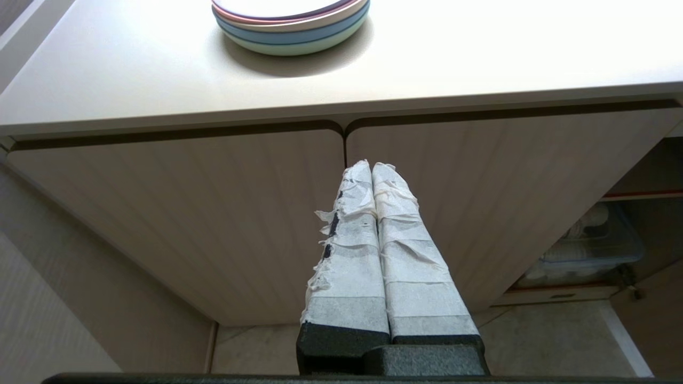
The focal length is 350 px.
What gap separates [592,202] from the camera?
0.563 metres

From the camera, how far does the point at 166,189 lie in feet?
1.609

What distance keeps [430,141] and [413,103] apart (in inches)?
2.69

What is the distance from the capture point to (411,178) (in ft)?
1.613

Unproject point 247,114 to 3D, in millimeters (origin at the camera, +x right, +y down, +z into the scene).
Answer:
(-104, -91, 383)

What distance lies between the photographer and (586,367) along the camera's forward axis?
103.4 centimetres

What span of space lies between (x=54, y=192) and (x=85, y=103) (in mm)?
183

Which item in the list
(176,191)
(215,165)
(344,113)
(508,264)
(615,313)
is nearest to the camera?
(344,113)

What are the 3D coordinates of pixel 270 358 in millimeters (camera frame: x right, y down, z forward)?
(-229, 517, 1098)

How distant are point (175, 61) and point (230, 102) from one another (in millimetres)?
119

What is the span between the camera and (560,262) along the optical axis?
0.934 metres

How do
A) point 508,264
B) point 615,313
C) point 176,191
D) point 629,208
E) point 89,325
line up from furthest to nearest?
point 615,313 → point 629,208 → point 508,264 → point 89,325 → point 176,191

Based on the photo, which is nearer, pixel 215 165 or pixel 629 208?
pixel 215 165

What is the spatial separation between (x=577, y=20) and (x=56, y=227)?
2.790ft

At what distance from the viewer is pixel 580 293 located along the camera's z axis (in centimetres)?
107.2

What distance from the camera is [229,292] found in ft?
2.795

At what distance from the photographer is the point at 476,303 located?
40.26 inches

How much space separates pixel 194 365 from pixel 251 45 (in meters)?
0.963

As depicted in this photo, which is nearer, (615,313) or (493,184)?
(493,184)

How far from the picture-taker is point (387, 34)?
448 millimetres

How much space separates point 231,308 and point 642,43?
99.7cm

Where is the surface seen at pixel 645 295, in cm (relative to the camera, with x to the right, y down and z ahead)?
(83.9, 27.3, 94.7)
